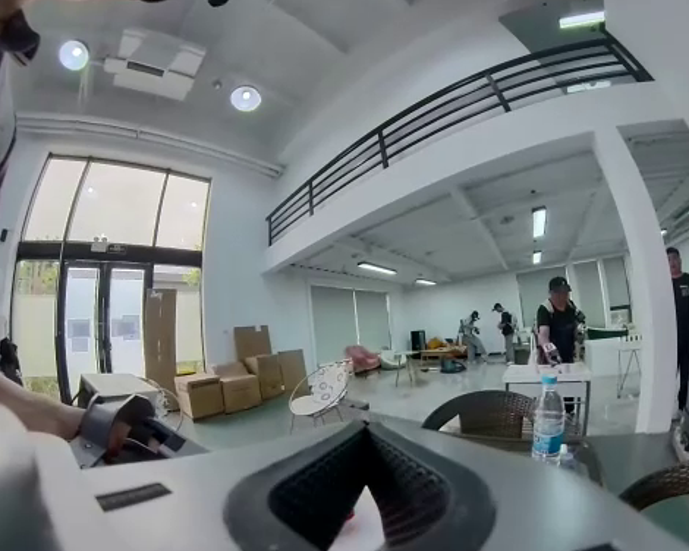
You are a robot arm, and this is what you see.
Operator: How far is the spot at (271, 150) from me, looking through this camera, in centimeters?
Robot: 476.0 cm.
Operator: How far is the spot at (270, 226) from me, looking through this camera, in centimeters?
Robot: 446.1 cm.
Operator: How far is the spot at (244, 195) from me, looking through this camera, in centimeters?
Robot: 435.8 cm.
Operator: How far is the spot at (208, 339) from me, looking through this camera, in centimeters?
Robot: 333.6 cm.
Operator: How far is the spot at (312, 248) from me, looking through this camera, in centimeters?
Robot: 329.6 cm.
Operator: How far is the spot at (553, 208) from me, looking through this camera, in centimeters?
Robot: 239.8 cm.
